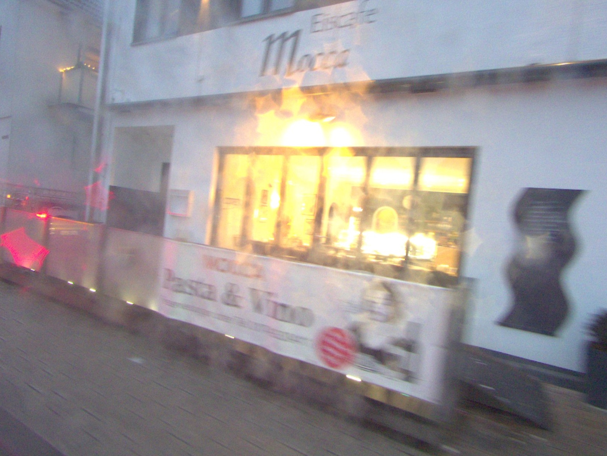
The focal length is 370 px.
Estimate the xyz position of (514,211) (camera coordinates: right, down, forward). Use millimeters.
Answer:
(2470, -186, 4452)

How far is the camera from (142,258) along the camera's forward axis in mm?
4264

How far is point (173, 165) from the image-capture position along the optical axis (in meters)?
7.24

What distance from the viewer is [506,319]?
4416mm

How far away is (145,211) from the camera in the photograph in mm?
9031

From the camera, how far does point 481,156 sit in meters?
4.65

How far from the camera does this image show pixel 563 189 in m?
4.27

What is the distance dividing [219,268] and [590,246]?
3.97 metres

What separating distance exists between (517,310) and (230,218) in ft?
20.0

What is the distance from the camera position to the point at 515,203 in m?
4.47

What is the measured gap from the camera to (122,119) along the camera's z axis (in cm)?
809

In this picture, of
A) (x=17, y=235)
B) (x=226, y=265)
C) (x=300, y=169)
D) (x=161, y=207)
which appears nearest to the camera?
(x=226, y=265)

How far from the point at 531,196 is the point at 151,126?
6.82 metres

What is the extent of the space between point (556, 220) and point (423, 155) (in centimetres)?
172

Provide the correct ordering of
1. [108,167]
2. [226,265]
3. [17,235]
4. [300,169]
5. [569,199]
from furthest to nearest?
[300,169], [108,167], [17,235], [569,199], [226,265]

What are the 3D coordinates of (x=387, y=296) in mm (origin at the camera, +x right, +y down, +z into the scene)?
(630, 497, 2809)

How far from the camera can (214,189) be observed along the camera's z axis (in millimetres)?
6821

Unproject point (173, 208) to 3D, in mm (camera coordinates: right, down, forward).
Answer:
(-2530, -355, 7234)

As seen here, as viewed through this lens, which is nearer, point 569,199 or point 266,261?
point 266,261

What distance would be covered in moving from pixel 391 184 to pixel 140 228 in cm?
756

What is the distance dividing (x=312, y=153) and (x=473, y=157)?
7.57 feet

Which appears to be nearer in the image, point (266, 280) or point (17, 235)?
point (266, 280)

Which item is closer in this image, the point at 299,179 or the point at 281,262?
the point at 281,262
